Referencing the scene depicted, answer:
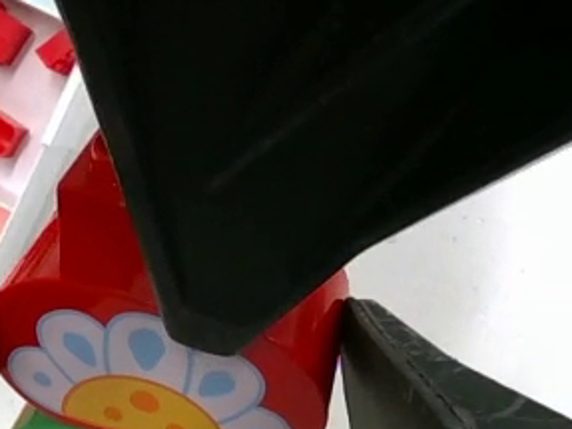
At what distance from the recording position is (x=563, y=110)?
0.083 metres

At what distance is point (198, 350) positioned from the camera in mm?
124

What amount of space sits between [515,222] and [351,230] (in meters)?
0.263

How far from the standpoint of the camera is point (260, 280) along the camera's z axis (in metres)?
0.105

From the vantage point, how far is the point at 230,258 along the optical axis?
0.332ft

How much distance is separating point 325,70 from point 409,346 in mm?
50

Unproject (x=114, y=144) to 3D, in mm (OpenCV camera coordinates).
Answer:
(-19, -8, 83)

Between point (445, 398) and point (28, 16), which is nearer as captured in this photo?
point (445, 398)

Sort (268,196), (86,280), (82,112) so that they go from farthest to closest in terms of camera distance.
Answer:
(82,112) → (86,280) → (268,196)

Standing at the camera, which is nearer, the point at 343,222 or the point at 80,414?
the point at 343,222

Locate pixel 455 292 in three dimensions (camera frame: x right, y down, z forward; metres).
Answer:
(0.072, 0.034, 0.348)

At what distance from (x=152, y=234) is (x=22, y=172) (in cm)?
26.7

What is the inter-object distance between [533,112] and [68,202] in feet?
0.262

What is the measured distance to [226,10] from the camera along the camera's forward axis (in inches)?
3.00

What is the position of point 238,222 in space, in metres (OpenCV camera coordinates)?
(-0.006, 0.001, 0.097)

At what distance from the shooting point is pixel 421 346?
0.386 feet

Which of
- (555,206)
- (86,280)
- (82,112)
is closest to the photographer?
(86,280)

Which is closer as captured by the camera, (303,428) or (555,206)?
(303,428)

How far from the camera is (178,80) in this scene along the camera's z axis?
8.1 centimetres

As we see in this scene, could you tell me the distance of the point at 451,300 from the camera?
34.8cm

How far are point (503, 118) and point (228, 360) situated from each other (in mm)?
60

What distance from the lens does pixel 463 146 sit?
8.9 centimetres

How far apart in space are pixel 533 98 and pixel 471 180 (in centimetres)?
1.2
